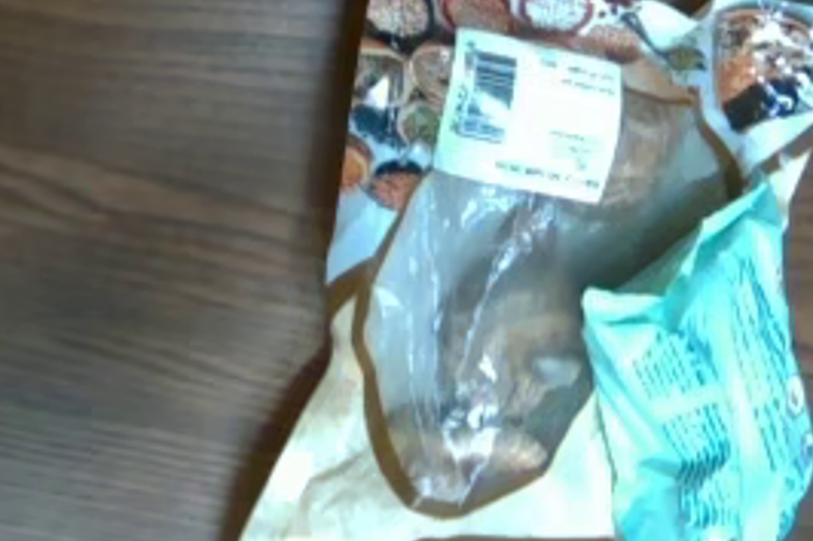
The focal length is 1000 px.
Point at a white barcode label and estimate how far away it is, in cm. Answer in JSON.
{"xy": [527, 136], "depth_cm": 27.5}
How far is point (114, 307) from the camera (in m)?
0.307
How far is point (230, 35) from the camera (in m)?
0.297
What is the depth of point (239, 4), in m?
0.296
